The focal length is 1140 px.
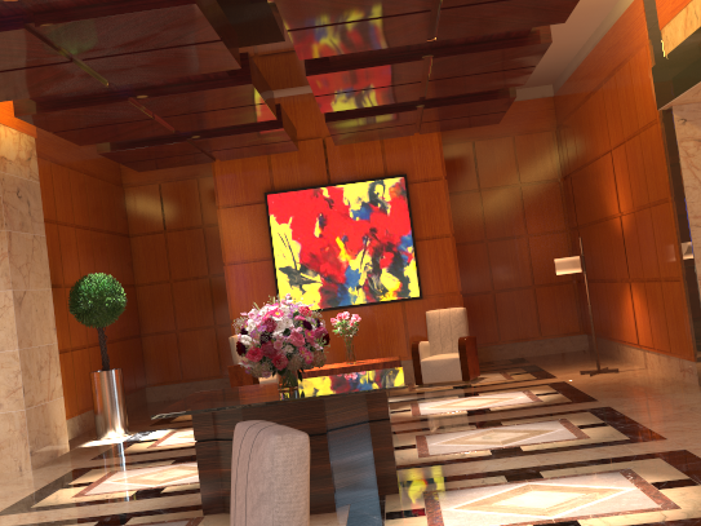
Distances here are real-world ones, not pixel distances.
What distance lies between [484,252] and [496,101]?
5.29m

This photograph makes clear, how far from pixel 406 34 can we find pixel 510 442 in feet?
11.0

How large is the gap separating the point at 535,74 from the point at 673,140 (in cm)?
591

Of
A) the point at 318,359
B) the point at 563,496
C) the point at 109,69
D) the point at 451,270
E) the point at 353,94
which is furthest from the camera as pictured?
the point at 451,270

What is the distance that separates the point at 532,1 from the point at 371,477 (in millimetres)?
3598

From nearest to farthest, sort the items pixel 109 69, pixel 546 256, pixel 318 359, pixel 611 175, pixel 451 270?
1. pixel 318 359
2. pixel 109 69
3. pixel 611 175
4. pixel 451 270
5. pixel 546 256

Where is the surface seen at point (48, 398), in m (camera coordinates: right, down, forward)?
(-3.19, 1.43, 12.03)

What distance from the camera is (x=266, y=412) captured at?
7255 mm

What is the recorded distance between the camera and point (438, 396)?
13.7 metres

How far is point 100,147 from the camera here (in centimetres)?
1300

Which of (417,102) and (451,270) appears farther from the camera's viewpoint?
(451,270)

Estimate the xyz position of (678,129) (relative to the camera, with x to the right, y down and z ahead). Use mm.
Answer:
(3142, -1279, 11070)

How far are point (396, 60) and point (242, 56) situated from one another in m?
1.37

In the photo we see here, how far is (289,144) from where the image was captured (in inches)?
563

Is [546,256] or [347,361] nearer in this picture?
[347,361]

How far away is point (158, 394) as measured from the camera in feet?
59.7

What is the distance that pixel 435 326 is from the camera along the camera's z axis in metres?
15.3

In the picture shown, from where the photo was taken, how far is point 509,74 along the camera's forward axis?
1130 centimetres

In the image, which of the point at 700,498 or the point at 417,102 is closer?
the point at 700,498

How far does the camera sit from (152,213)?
716 inches

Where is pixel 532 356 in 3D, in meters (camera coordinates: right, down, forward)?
(2.83, 1.44, 17.99)

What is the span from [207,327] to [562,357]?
552cm

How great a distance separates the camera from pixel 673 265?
11.7 meters
